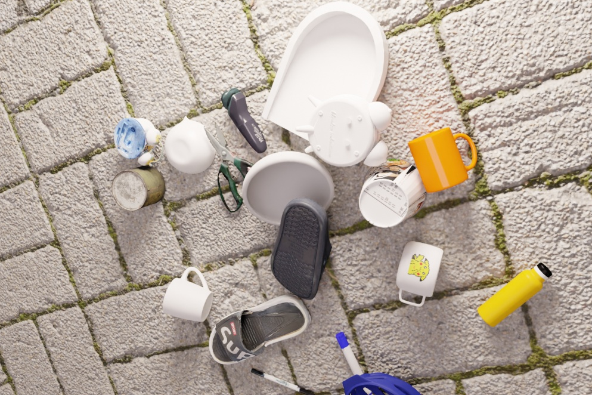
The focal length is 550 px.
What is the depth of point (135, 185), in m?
1.163
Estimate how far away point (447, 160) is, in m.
0.936
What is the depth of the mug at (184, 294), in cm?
121.4
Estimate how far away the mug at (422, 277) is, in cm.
101.3
